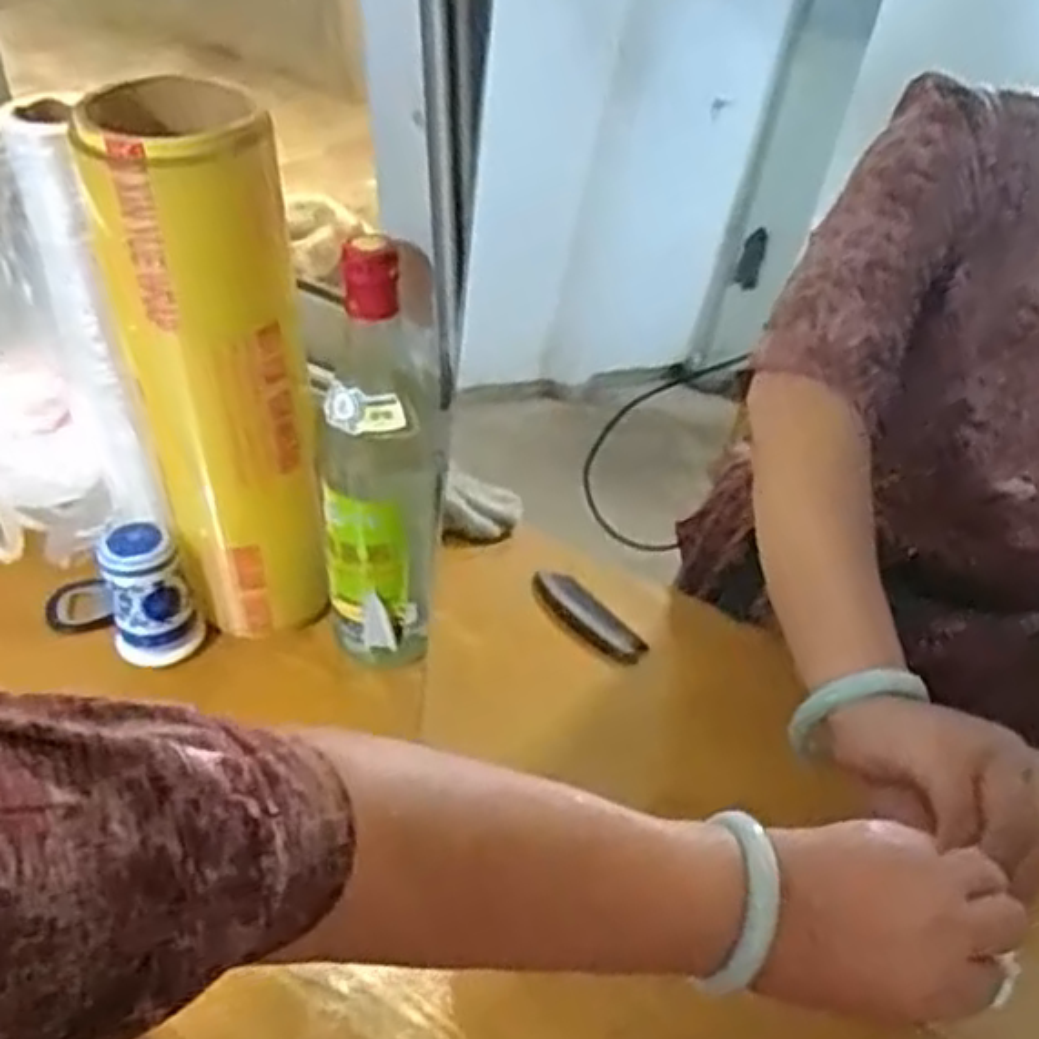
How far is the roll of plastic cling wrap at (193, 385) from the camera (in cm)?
63.8
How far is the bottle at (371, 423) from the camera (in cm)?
64.4
